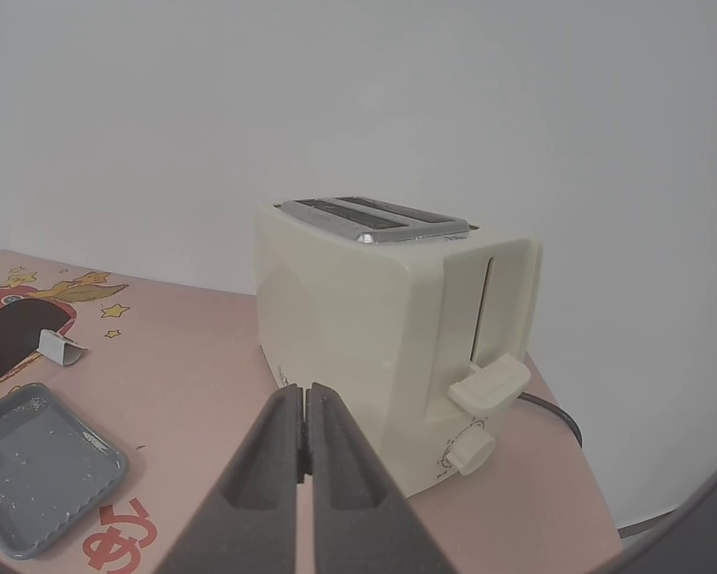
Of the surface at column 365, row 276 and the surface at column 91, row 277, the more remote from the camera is the surface at column 91, row 277.
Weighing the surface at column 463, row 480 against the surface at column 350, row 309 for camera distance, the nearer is the surface at column 350, row 309.
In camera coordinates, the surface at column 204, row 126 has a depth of 13.7 in.
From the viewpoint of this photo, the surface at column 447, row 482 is 7.7 in away.
